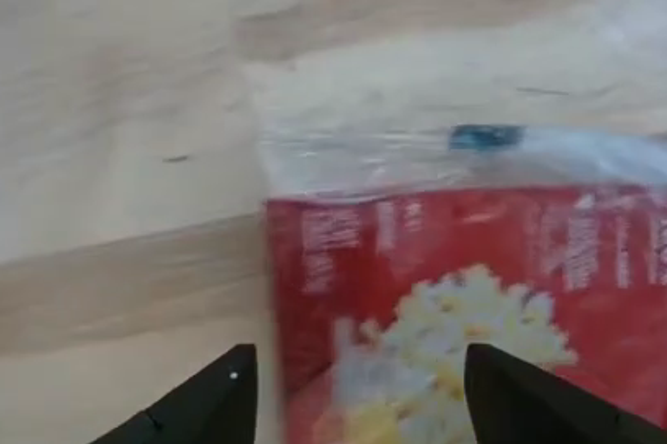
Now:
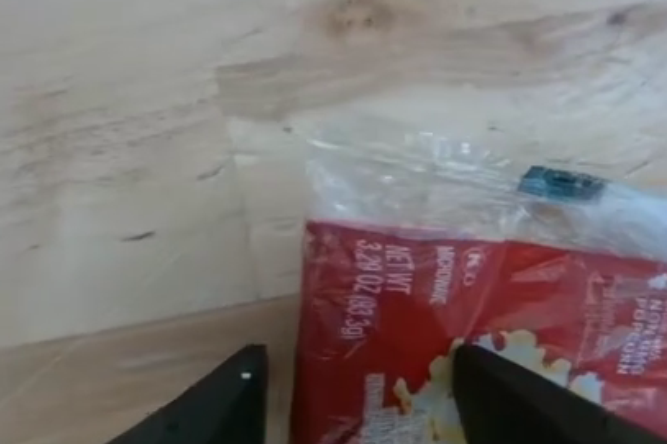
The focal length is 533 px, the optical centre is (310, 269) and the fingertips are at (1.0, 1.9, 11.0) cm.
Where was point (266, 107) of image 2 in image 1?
[276, 50]
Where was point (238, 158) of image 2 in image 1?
[254, 94]
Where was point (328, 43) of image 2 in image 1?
out of view
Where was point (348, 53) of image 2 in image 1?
[344, 4]
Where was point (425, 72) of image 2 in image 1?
[410, 18]
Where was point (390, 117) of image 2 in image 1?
[380, 56]
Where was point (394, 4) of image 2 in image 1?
out of view
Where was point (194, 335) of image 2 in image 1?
[227, 237]
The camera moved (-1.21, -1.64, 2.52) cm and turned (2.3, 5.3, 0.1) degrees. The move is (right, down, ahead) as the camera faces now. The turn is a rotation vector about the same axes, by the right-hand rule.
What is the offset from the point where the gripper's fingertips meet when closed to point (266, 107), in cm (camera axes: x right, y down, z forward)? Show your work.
In image 1: (276, 50)
Lens distortion: small
Without the rotation = (276, 50) rotated by (-2.3, -5.3, -0.1) degrees = (227, 73)
Shift in x = 227 - 266 = -39 px
Pixels from centre = 227 - 310 = -83 px
Depth = (focal length · move right - pixels from centre · move ahead) / shift = (533 · (-1.21) - (-83) · 2.52) / (-39) = (-644.93 - (-209.16)) / (-39) = -435.77 / (-39) = 11.2 cm
Right of the camera = (x - centre x) · depth / focal length = (266 - 310) · 11.2 / 533 = -0.9 cm
Down from the camera = (y - centre y) · depth / focal length = (107 - 269) · 11.2 / 533 = -3.4 cm
Offset = (right, down, depth) - fingertips = (-0.9, -3.4, 11.2) - (1.0, 1.9, 11.0) = (-1.9, -5.3, 0.2) cm
Between the fingers? no
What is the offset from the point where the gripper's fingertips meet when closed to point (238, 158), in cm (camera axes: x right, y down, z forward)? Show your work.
In image 1: (254, 94)
Lens distortion: small
Without the rotation = (254, 94) rotated by (-2.3, -5.3, -0.1) degrees = (204, 115)
Shift in y = 115 - 158 = -43 px
Pixels from centre = 115 - 269 = -154 px
Depth = (focal length · move down - pixels from centre · move ahead) / shift = (533 · (-1.64) - (-154) · 2.52) / (-43) = (-874.12 - (-388.08)) / (-43) = -486.04 / (-43) = 11.3 cm
Right of the camera = (x - centre x) · depth / focal length = (238 - 310) · 11.3 / 533 = -1.5 cm
Down from the camera = (y - centre y) · depth / focal length = (158 - 269) · 11.3 / 533 = -2.4 cm
Offset = (right, down, depth) - fingertips = (-1.5, -2.4, 11.3) - (1.0, 1.9, 11.0) = (-2.5, -4.3, 0.3) cm
Between the fingers? no
